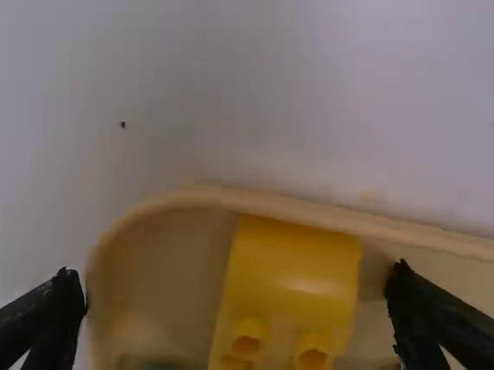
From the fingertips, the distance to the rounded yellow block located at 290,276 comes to 2.3 centimetres.
